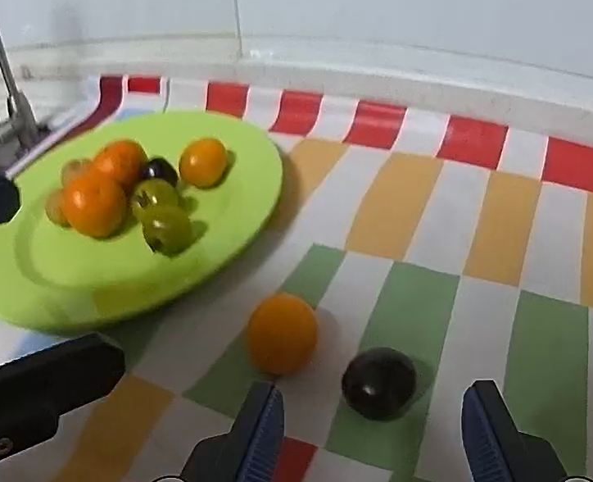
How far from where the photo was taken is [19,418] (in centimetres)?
9.1

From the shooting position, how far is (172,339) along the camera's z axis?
0.241 m

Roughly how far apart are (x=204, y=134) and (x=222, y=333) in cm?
17.6

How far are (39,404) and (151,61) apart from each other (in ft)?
1.327

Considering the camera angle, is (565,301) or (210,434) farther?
(565,301)

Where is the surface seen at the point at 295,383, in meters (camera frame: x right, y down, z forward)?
(-0.001, 0.062, 0.215)

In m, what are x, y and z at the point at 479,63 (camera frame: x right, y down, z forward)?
(0.128, -0.130, 0.331)

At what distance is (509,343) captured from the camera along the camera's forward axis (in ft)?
0.710

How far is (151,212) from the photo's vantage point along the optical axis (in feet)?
0.903

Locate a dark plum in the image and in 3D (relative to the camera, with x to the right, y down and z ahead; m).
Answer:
(378, 382), at (0.031, 0.054, 0.187)

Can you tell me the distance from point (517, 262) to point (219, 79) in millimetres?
290

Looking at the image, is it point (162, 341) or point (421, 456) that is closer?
point (421, 456)

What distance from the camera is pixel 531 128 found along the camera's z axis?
0.327 metres

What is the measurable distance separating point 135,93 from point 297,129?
17.9 centimetres

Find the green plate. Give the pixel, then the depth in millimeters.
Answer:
[234,233], 273 millimeters

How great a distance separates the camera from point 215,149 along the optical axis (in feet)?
1.047

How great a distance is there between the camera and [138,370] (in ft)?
0.749

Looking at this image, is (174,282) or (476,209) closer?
(174,282)

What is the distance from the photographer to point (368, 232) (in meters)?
0.286
